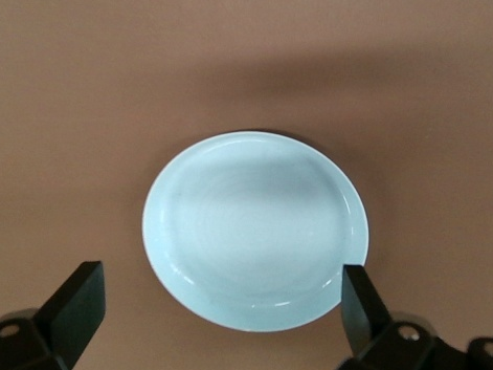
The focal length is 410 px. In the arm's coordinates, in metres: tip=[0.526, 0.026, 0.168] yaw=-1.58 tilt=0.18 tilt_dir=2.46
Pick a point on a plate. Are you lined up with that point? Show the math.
Plate: at (254, 225)
Spot straight below the gripper: (261, 149)
Error right in the picture: about -0.006 m
Error up in the picture: about -0.069 m
Picture right, in the arm's axes = (cos(yaw), sin(yaw)) = (cos(-1.58), sin(-1.58)) = (-0.009, -1.000)
Picture up, in the arm's axes = (-sin(yaw), cos(yaw)) = (1.000, -0.009)
Move = error right * picture right + error up * picture up = -0.006 * (-0.009, -1.000) + (-0.069) * (1.000, -0.009) = (-0.069, 0.007) m
Target = tip + move = (0.526, 0.026) + (-0.069, 0.007) = (0.457, 0.033) m
Distance to move = sqrt((-0.069)^2 + 0.007^2) = 0.069 m
Lined up (within 0.02 m)? 0.069 >= 0.02, so no
